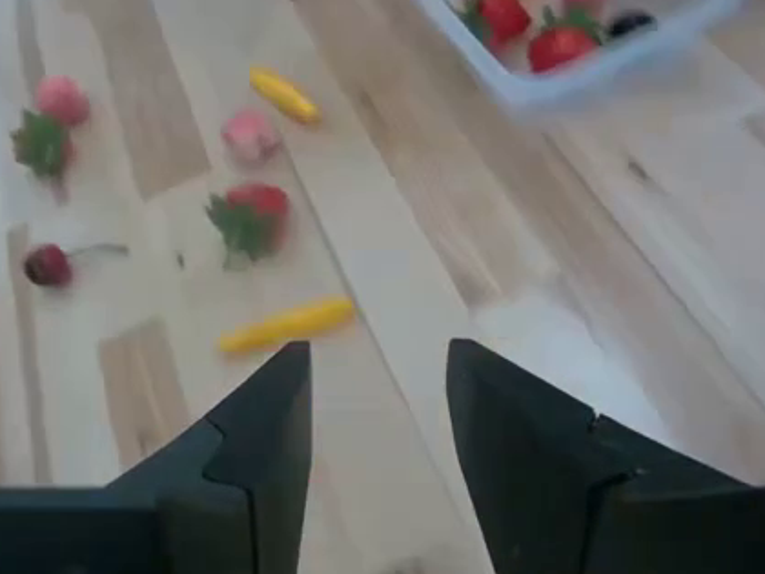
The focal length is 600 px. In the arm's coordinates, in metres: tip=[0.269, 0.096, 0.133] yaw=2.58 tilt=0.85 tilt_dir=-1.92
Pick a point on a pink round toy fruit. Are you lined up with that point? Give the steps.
Pink round toy fruit: at (61, 101)
Going straight down, the gripper lands at: (440, 470)
Offset right in the image ≈ -0.216 m
Offset up in the image ≈ 0.227 m
Image right, in the arm's axes = (cos(yaw), sin(yaw)) = (cos(2.58), sin(2.58)) = (-0.846, 0.533)
Image up, in the arm's axes = (-sin(yaw), cos(yaw)) = (-0.533, -0.846)
Move = offset right × image right + offset up × image up = -0.216 × (-0.846, 0.533) + 0.227 × (-0.533, -0.846) = (0.062, -0.307) m
New position = tip + move = (0.269, 0.096) + (0.062, -0.307) = (0.331, -0.211) m
Distance to move = √(0.062² + (-0.307)²) = 0.313 m
Lined up (within 0.02 m)? 0.313 ≥ 0.02, so no
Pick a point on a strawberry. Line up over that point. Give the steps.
Strawberry: at (246, 214)
Going straight down, the gripper lands at: (440, 470)
Offset right in the image ≈ -0.081 m
Offset up in the image ≈ 0.117 m
Image right, in the arm's axes = (cos(yaw), sin(yaw)) = (cos(2.58), sin(2.58)) = (-0.846, 0.533)
Image up, in the arm's axes = (-sin(yaw), cos(yaw)) = (-0.533, -0.846)
Move = offset right × image right + offset up × image up = -0.081 × (-0.846, 0.533) + 0.117 × (-0.533, -0.846) = (0.006, -0.142) m
New position = tip + move = (0.269, 0.096) + (0.006, -0.142) = (0.275, -0.046) m
Distance to move = √(0.006² + (-0.142)²) = 0.142 m
Lined up to begin with (within 0.02 m)? 0.142 ≥ 0.02, so no
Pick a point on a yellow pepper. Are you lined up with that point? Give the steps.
Yellow pepper: at (328, 312)
Going straight down, the gripper lands at: (440, 470)
Offset right in the image ≈ -0.044 m
Offset up in the image ≈ 0.070 m
Image right, in the arm's axes = (cos(yaw), sin(yaw)) = (cos(2.58), sin(2.58)) = (-0.846, 0.533)
Image up, in the arm's axes = (-sin(yaw), cos(yaw)) = (-0.533, -0.846)
Move = offset right × image right + offset up × image up = -0.044 × (-0.846, 0.533) + 0.070 × (-0.533, -0.846) = (0.000, -0.083) m
New position = tip + move = (0.269, 0.096) + (0.000, -0.083) = (0.269, 0.013) m
Distance to move = √(0.000² + (-0.083)²) = 0.083 m
Lined up (within 0.02 m)? 0.083 ≥ 0.02, so no
